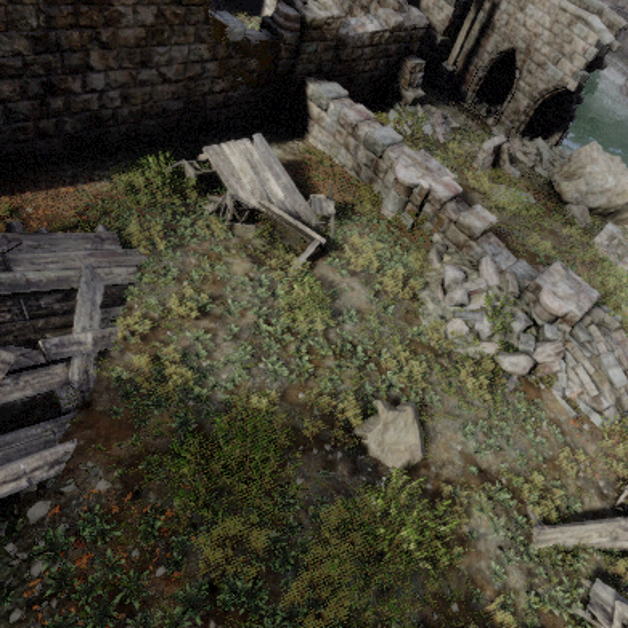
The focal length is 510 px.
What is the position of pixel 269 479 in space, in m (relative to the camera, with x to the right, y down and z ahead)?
(-0.57, 2.26, 7.80)

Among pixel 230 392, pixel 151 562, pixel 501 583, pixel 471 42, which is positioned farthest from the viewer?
pixel 471 42

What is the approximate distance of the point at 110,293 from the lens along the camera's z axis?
31.9 ft

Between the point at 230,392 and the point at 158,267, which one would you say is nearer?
the point at 230,392

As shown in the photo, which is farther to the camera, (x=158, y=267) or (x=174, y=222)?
(x=174, y=222)

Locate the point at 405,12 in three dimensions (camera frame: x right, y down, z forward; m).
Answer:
(3.08, -10.27, 16.00)

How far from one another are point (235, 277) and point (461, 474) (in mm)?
5692

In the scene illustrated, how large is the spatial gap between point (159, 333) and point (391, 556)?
521cm

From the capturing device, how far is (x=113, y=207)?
37.0 ft

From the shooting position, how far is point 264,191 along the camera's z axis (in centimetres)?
1217

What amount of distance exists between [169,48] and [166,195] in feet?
10.8

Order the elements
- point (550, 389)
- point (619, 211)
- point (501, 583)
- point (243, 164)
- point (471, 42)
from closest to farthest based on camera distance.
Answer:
1. point (501, 583)
2. point (550, 389)
3. point (243, 164)
4. point (619, 211)
5. point (471, 42)

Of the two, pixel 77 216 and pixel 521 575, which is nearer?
pixel 521 575

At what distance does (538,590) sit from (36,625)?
6339 mm

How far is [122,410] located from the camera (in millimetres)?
8512

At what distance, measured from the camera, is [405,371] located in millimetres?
9822

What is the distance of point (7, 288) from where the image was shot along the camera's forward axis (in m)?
8.50

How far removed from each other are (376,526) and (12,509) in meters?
4.68

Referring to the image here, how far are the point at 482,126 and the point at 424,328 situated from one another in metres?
13.2

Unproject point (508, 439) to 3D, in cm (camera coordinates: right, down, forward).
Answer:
(359, 225, 938)

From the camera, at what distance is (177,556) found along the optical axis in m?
7.29

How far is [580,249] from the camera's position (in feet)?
47.1

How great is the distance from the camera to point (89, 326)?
29.8 feet
